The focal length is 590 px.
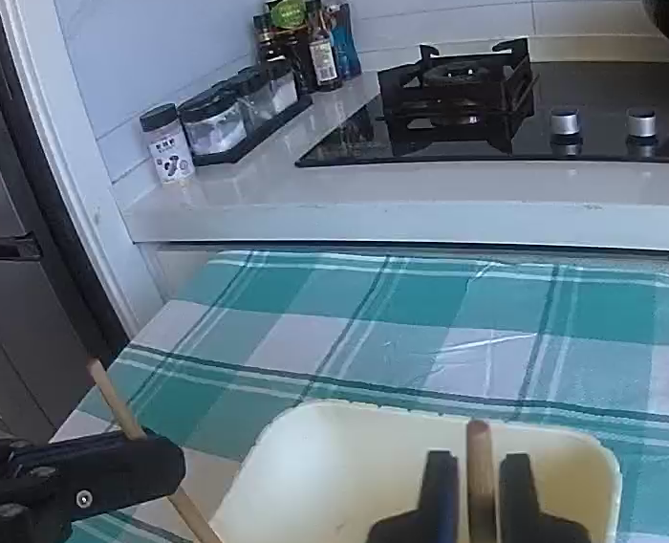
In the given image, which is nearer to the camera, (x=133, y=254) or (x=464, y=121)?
(x=464, y=121)

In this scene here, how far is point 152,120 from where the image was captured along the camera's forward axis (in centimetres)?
77.2

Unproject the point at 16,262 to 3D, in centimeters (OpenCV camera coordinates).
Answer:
(-56.5, -2.5, 92.5)

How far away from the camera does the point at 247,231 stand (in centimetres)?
71.5

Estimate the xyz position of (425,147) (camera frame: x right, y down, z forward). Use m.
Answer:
(0.107, -0.150, 0.695)

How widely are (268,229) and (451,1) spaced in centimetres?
61.7

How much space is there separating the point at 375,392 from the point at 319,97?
2.337ft

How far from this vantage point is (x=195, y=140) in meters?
0.829

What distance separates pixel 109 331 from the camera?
88.0 cm

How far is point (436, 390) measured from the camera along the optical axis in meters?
0.439

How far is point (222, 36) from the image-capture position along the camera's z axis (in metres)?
0.959

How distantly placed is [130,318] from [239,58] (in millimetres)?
488

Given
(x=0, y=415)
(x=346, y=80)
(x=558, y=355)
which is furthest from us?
(x=0, y=415)

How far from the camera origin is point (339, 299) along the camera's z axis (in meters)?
0.575

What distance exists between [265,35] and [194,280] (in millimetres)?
538

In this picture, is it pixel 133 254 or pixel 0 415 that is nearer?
pixel 133 254

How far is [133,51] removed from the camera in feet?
2.594

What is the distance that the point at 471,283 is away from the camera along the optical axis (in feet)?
1.763

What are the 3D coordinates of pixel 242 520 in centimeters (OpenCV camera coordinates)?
(-4.5, 10.9, 24.5)

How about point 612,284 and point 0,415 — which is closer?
point 612,284

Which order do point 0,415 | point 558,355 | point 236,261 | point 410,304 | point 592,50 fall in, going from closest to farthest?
1. point 558,355
2. point 410,304
3. point 236,261
4. point 592,50
5. point 0,415

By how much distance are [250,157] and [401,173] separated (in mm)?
281

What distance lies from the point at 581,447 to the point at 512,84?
25.62 inches
